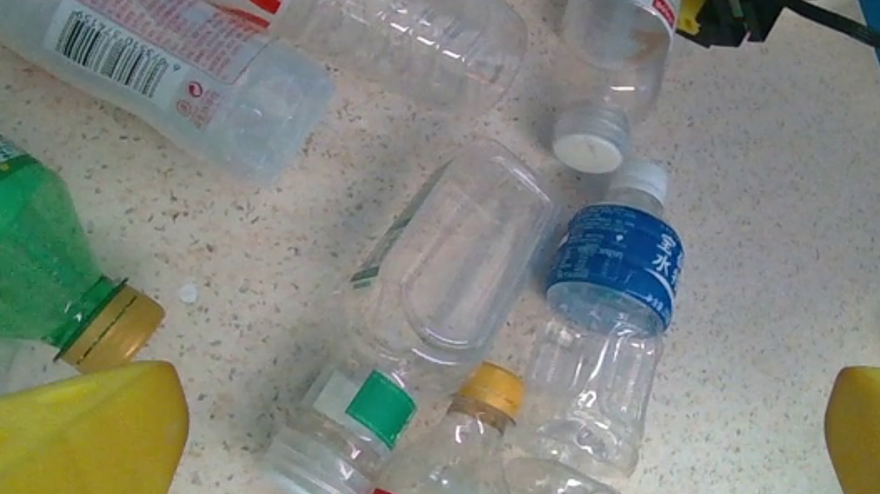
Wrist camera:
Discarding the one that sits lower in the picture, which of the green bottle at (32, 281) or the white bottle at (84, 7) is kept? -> the white bottle
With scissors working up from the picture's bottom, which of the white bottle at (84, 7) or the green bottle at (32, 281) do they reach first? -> the green bottle
